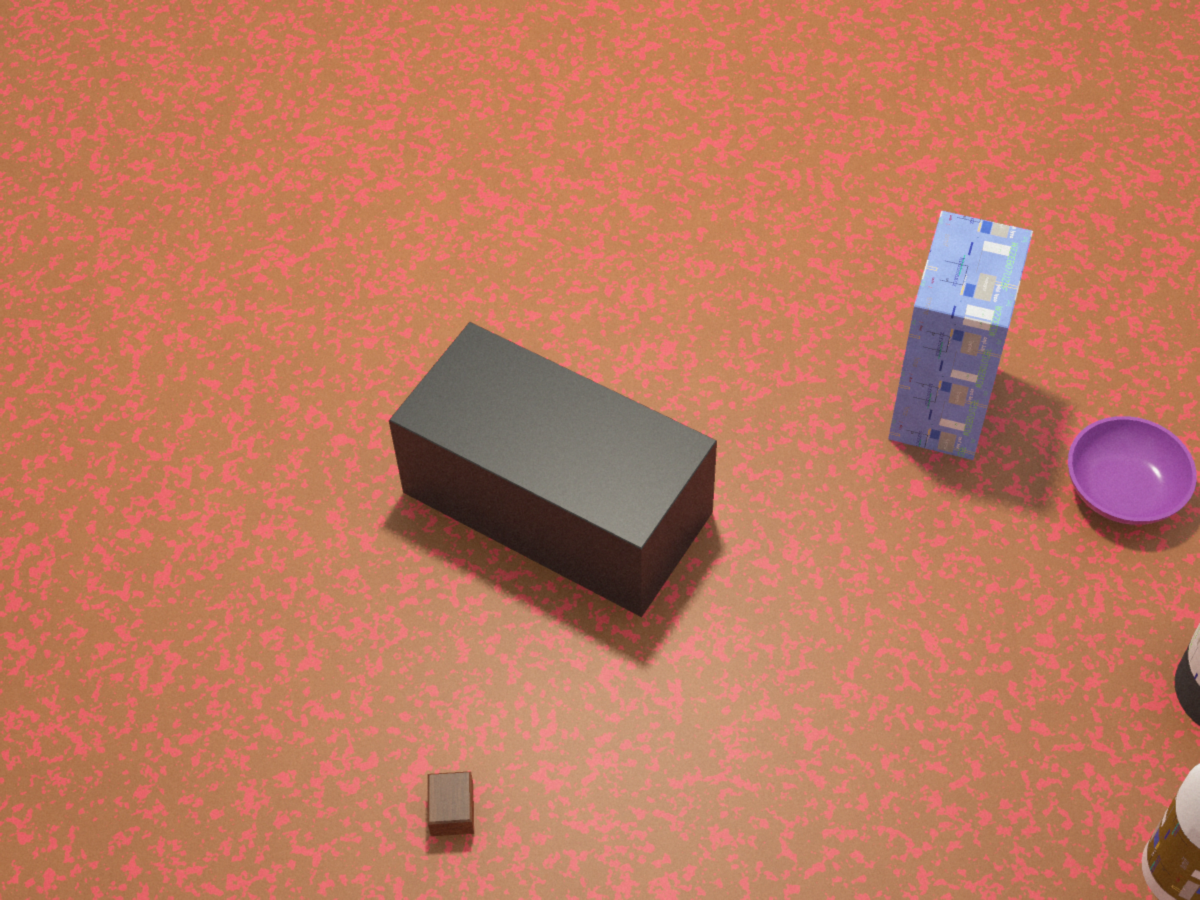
Q1. Is the block at pixel 450,803 more than 0.6 m from where the picture was taken? Answer yes or no.
A1. Yes.

Q2. Tell me the distance from the viewpoint to the point at 579,389.
A2. 1.30 m.

Q3. Which lies at the greater depth: the point at 656,541 or the point at 531,293?
A3. The point at 531,293.

